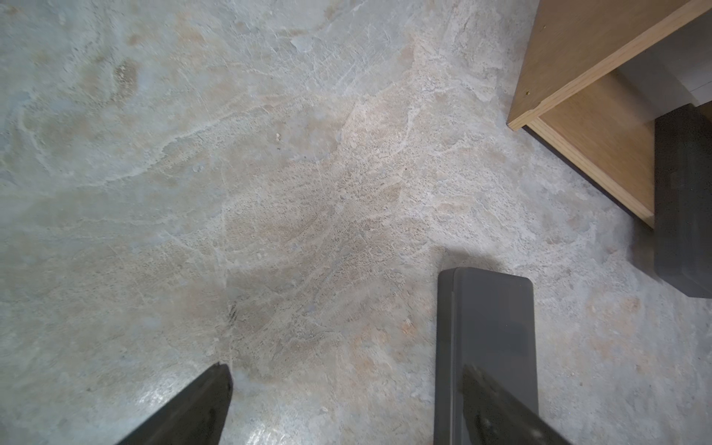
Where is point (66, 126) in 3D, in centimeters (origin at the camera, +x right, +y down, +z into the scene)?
(-15.7, -5.5, 13.9)

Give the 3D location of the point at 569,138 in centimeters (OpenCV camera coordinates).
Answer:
(21.2, -8.3, 23.7)

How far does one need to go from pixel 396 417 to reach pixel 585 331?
199 mm

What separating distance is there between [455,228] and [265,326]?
0.159m

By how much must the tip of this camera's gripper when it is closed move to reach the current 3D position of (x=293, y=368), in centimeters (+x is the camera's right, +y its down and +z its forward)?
(-3.3, 2.8, 5.7)

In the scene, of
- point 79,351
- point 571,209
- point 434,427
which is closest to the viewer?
point 79,351

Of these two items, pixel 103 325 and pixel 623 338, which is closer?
pixel 103 325

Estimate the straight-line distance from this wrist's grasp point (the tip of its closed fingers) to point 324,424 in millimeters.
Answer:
83

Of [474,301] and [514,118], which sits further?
[514,118]

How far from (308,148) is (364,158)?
4.3 centimetres

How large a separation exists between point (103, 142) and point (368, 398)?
0.215m

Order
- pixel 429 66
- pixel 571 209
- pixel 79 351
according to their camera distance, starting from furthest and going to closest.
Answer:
pixel 571 209, pixel 429 66, pixel 79 351

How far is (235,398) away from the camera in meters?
0.140

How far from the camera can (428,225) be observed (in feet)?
0.649

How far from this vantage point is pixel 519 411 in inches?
2.66

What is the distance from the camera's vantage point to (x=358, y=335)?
0.167 meters

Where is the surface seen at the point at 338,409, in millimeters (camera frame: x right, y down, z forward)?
(-5, 104, 155)

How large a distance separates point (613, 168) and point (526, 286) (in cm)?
17.2

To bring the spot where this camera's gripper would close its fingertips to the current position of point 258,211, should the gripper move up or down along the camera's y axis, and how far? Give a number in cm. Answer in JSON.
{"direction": "up", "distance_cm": 6.3}

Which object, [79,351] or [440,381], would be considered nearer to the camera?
[79,351]

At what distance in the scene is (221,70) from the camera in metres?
0.169

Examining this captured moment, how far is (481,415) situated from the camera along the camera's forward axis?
79 millimetres

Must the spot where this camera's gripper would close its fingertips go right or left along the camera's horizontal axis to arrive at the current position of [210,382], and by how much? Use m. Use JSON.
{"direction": "left", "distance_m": 0.045}

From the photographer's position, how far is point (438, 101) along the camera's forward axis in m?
0.222

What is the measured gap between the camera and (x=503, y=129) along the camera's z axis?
0.241 metres

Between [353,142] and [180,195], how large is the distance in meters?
0.120

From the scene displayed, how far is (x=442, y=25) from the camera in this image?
0.239m
